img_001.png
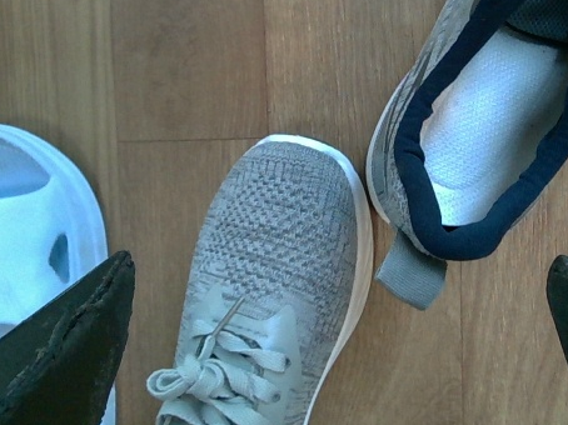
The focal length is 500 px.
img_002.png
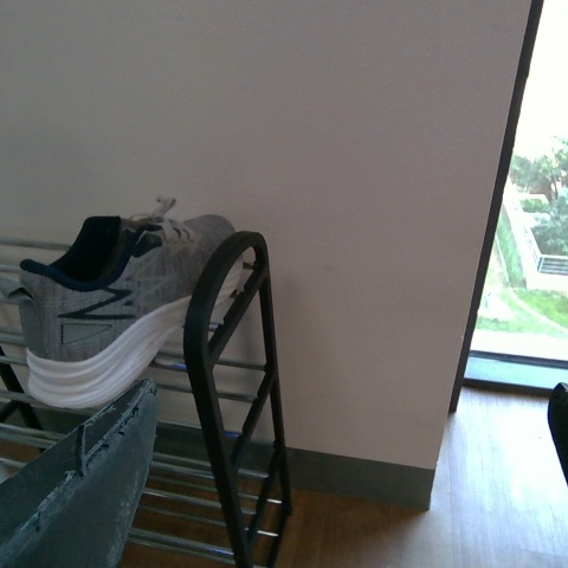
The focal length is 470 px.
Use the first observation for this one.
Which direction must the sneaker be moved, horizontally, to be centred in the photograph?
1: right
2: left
2: left
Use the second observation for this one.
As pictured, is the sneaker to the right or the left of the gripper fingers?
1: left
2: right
1: left
